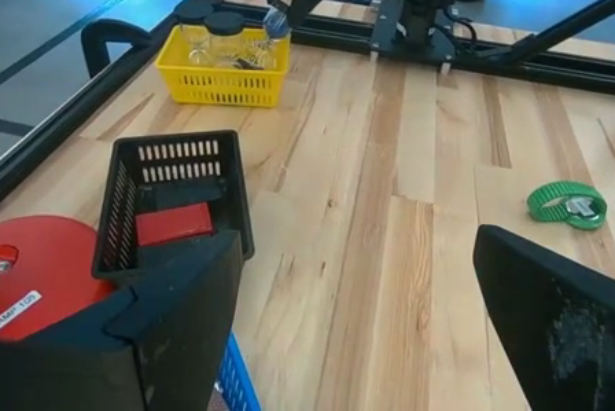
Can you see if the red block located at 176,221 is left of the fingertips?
Yes
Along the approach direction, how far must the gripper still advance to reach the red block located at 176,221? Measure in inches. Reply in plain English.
Only counting the approach direction, the red block located at 176,221 is forward of the fingertip plane by 9.9 inches.
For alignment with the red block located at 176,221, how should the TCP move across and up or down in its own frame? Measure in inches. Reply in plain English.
The alignment correction needed for the red block located at 176,221 in gripper coordinates is 5.5 inches left and 4.8 inches down.
